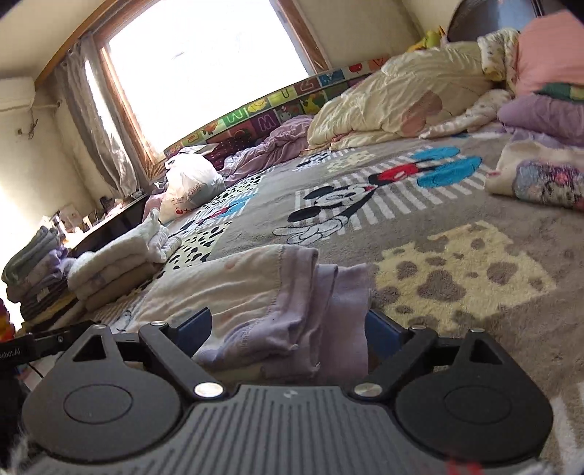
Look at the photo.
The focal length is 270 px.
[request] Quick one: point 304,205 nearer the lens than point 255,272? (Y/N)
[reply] N
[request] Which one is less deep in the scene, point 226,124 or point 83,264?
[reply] Looking at point 226,124 and point 83,264, the camera sits closer to point 83,264.
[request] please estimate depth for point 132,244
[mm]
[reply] The estimated depth of point 132,244 from the camera is 530 mm.
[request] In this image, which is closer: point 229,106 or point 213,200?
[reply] Of point 213,200 and point 229,106, the one nearer the lens is point 213,200.
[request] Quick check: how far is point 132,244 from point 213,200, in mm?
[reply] In the real scene, point 132,244 and point 213,200 are separated by 684 mm, point to point.
